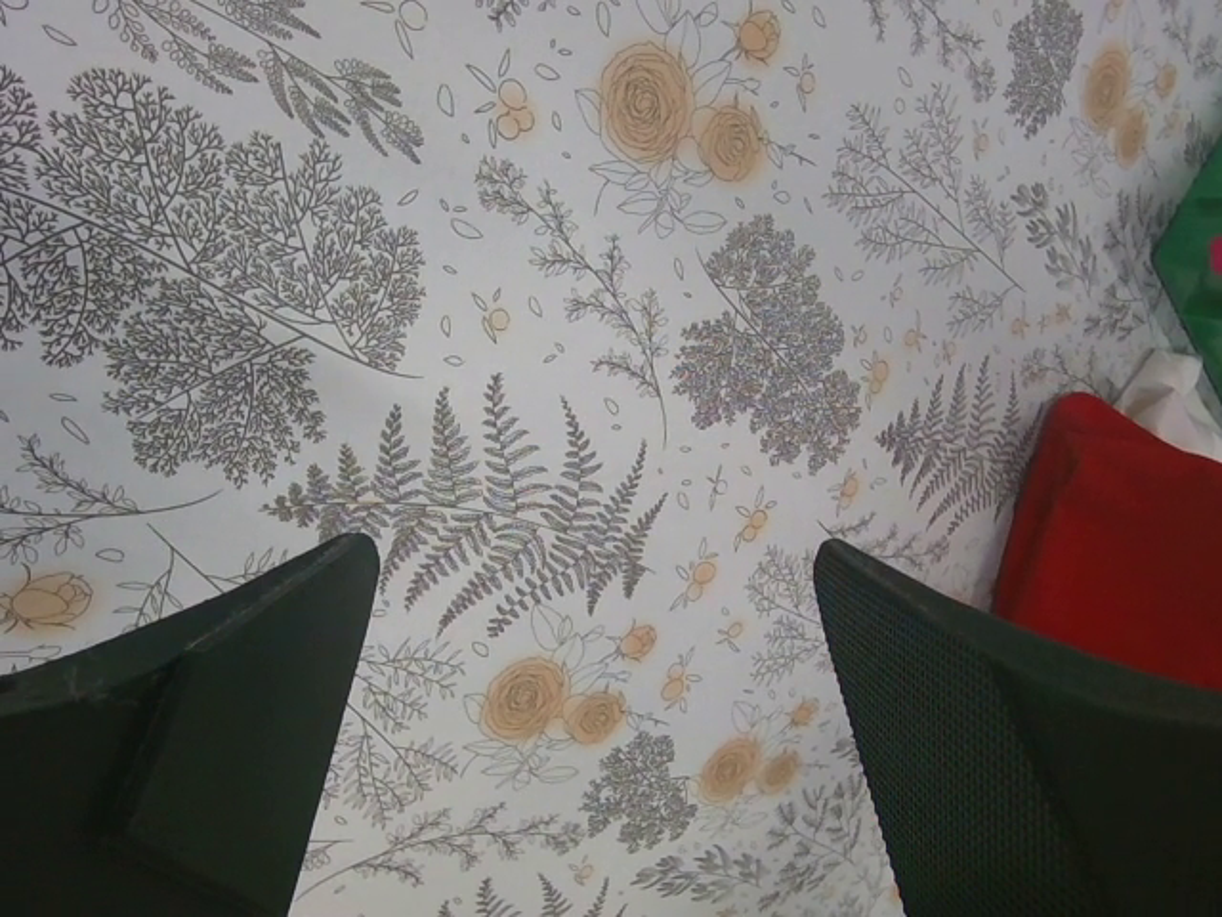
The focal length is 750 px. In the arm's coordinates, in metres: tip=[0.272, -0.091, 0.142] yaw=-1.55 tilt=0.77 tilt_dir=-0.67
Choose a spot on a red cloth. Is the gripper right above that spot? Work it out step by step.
Red cloth: at (1114, 549)
Spot straight below the gripper: (395, 421)
Offset right in the image ~ 0.378 m
Offset up in the image ~ -0.108 m
Image right, in the arm's axes = (cos(yaw), sin(yaw)) = (cos(-1.55), sin(-1.55)) = (0.021, -1.000)
Image up, in the arm's axes = (-sin(yaw), cos(yaw)) = (1.000, 0.021)
Move = offset right * image right + offset up * image up = 0.378 * (0.021, -1.000) + (-0.108) * (1.000, 0.021) = (-0.100, -0.380) m
New position = tip + move = (0.272, -0.091) + (-0.100, -0.380) = (0.172, -0.471) m
Distance to move = sqrt((-0.100)**2 + (-0.380)**2) = 0.393 m
Lined up (within 0.02 m)? 0.393 >= 0.02, so no
